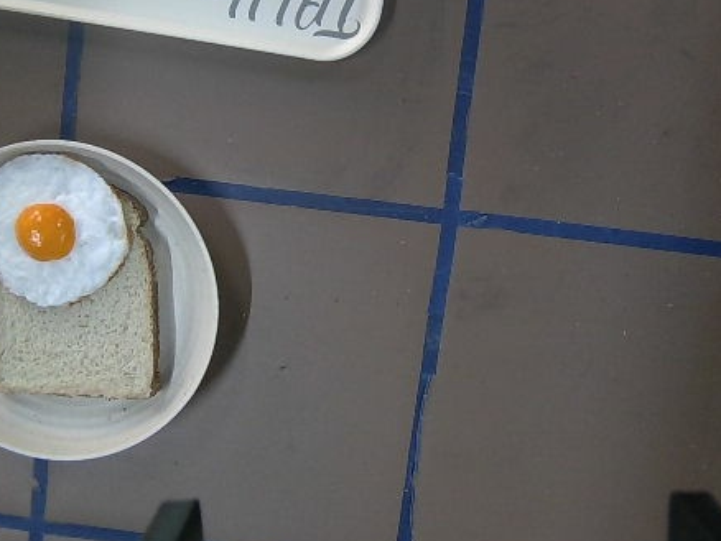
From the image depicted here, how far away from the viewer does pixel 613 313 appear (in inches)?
18.92

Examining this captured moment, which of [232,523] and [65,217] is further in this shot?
[232,523]

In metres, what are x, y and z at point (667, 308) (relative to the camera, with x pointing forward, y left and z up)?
(0.478, -0.192, -0.024)

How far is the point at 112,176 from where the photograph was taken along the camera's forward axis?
1.551 feet

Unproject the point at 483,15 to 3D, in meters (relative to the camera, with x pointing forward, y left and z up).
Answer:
(0.458, -0.074, 0.155)

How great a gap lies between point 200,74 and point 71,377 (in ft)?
0.678

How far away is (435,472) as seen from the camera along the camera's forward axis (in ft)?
1.649

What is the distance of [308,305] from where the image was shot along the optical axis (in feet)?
1.614

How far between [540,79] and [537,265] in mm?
115

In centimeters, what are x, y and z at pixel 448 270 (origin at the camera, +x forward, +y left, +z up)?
(48.3, -5.6, 0.0)

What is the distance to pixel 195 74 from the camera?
0.474m

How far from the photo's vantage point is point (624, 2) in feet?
1.483

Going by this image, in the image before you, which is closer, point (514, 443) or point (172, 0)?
point (172, 0)

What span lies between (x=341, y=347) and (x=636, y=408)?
19.1cm

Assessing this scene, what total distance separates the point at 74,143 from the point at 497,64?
25.9 centimetres

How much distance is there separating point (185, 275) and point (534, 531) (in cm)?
28.0

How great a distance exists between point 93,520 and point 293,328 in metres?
0.190

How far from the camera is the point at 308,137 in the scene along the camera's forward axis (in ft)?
1.560

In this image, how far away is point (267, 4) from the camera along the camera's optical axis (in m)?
0.462

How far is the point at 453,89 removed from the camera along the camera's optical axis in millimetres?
466
